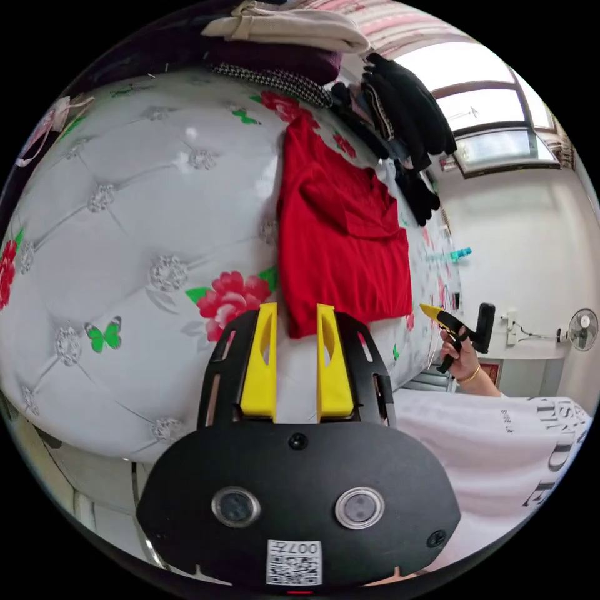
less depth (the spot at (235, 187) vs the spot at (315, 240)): spot at (235, 187)
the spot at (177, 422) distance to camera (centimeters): 10.5
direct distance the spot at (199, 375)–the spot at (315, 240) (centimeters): 18.4
